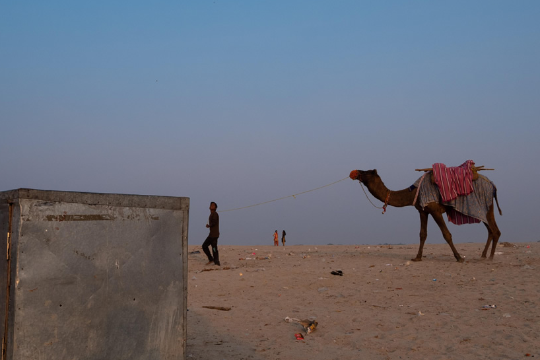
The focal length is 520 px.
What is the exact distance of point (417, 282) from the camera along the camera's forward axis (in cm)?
1063

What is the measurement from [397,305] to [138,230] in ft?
18.9

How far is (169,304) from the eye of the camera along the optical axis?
410 centimetres

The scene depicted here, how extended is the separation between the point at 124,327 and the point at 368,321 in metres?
4.54

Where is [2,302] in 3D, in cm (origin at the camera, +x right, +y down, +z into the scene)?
(-175, 80, 343)

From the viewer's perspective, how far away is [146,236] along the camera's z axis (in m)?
4.02

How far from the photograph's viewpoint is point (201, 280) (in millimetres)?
10950

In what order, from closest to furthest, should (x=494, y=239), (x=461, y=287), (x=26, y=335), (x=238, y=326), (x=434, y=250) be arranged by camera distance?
(x=26, y=335), (x=238, y=326), (x=461, y=287), (x=494, y=239), (x=434, y=250)

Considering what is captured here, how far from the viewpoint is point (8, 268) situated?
342 cm

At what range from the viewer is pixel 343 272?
39.1 feet

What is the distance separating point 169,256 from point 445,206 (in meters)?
11.5

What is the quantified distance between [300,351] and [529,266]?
8055 millimetres

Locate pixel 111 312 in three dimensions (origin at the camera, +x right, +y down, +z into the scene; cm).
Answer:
(-115, 96, 379)

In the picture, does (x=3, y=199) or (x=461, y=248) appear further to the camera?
(x=461, y=248)

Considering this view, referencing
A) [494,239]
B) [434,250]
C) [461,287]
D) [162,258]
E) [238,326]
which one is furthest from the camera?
[434,250]

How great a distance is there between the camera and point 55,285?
355 centimetres

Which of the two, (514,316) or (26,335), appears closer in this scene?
(26,335)

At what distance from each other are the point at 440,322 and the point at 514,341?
1.21 meters

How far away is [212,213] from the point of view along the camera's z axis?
13.4m

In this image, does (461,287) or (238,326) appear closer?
(238,326)

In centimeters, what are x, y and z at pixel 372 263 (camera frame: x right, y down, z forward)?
(267, 217, 1352)

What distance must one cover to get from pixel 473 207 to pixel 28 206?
1245 centimetres

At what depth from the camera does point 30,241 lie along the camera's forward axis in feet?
11.3
